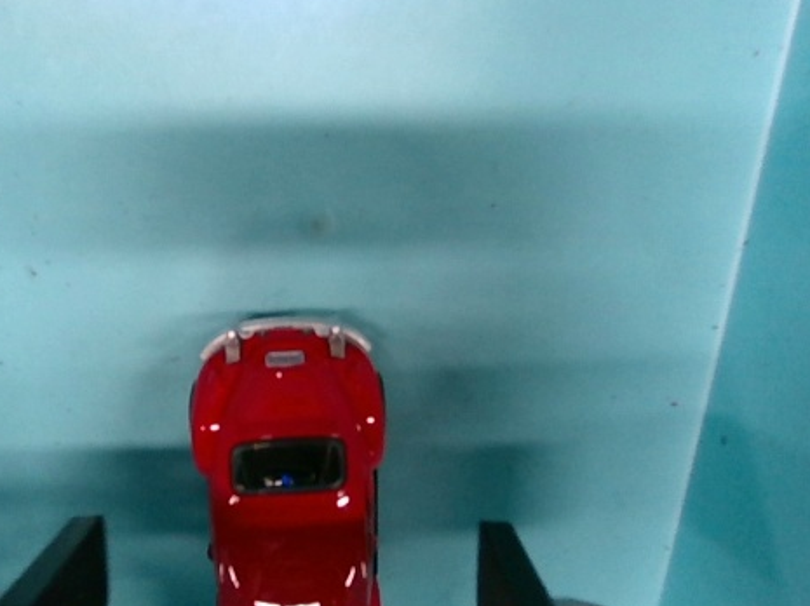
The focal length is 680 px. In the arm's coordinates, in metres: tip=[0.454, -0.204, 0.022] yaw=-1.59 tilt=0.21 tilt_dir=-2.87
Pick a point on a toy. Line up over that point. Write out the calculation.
Toy: at (290, 519)
Spot straight below the gripper: (297, 542)
Gap right in the picture ≈ -0.001 m
Gap up in the picture ≈ 0.019 m
Picture right, in the arm's axes = (cos(yaw), sin(yaw)) = (cos(-1.59), sin(-1.59)) = (-0.019, -1.000)
Picture up, in the arm's axes = (-sin(yaw), cos(yaw)) = (1.000, -0.019)
Move = gap right · picture right + gap up · picture up = -0.001 · (-0.019, -1.000) + 0.019 · (1.000, -0.019) = (0.019, 0.001) m
New position = tip + move = (0.454, -0.204) + (0.019, 0.001) = (0.473, -0.203) m
Length of the move = √(0.019² + 0.001²) = 0.019 m
Lined up before the move (within 0.02 m)? 0.019 < 0.02, so yes
